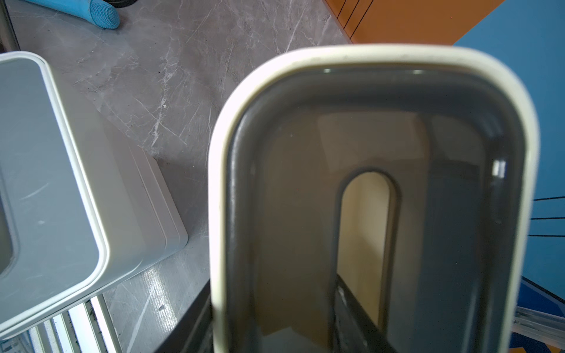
Tell which is farther away: the surface at (56, 48) or the surface at (88, 336).
The surface at (56, 48).
Give me the direct distance from the surface at (393, 166) to the surface at (78, 142). In meters, please.
About 0.211 meters.
So how far away from us is the surface at (159, 165) in this picture (meters)?
About 0.382 meters.
